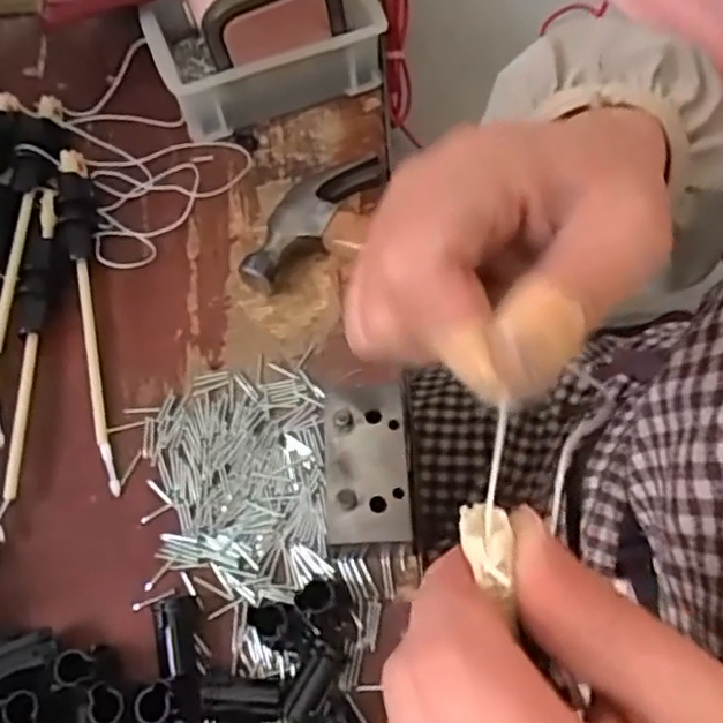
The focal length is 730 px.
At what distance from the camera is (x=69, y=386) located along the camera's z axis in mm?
422

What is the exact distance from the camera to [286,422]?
1.339 feet

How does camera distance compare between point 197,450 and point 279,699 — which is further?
point 197,450

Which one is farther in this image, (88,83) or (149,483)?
(88,83)

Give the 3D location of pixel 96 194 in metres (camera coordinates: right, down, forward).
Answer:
(-0.174, -0.110, 0.475)

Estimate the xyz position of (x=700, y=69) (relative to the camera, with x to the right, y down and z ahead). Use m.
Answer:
(0.112, -0.097, 0.241)

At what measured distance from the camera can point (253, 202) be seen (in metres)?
0.476

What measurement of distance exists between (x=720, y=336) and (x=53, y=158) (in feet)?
1.373

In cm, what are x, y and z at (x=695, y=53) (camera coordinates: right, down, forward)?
(11.0, -10.2, 23.9)

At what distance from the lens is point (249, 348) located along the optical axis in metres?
0.430

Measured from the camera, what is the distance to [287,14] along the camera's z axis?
0.430 metres

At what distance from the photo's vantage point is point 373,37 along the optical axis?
47.0 cm

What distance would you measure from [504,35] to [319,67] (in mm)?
267

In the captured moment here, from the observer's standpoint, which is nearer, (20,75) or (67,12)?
(67,12)

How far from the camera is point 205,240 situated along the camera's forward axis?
46.4 centimetres

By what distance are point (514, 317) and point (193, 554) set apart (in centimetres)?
27.0

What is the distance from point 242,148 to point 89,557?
277 mm

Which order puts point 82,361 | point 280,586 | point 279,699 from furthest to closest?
point 82,361 → point 280,586 → point 279,699

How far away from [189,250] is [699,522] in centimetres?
33.2

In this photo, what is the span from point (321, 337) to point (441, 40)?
373mm

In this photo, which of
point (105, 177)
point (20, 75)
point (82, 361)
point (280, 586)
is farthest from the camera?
point (20, 75)

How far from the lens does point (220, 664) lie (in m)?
0.358

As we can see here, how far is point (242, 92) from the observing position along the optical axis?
467 millimetres
